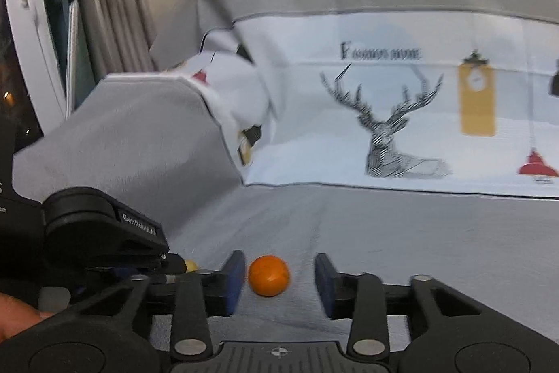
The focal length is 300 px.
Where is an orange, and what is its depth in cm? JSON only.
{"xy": [268, 275], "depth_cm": 26.5}
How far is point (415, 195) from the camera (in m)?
0.36
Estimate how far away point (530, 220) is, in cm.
27.3
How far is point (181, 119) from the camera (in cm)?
34.4
